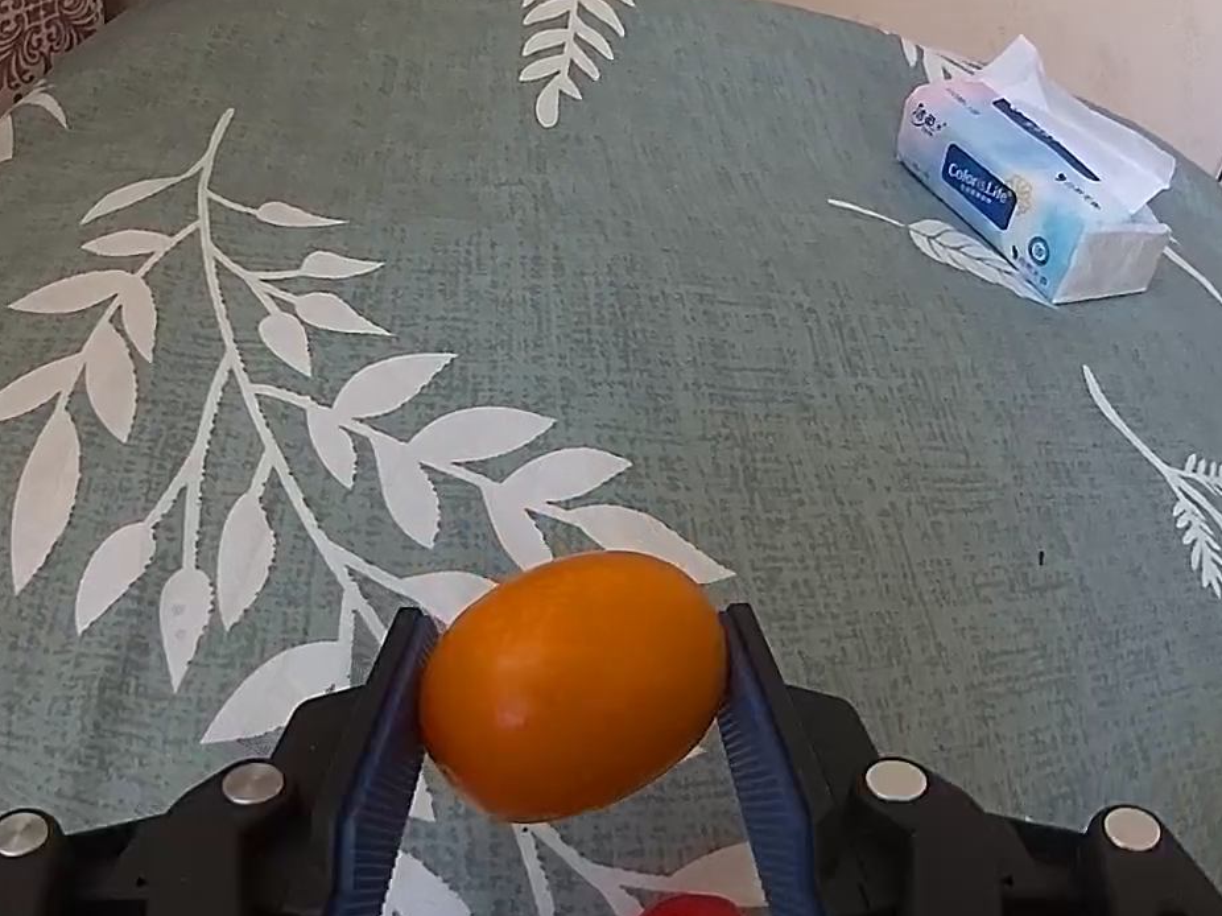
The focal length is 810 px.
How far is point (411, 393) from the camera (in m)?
0.223
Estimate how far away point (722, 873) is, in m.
0.147
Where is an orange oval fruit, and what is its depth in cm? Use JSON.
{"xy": [585, 671], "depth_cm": 9.7}
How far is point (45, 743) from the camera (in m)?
0.136
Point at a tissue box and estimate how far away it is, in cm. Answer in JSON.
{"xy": [1018, 189], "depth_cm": 31.1}
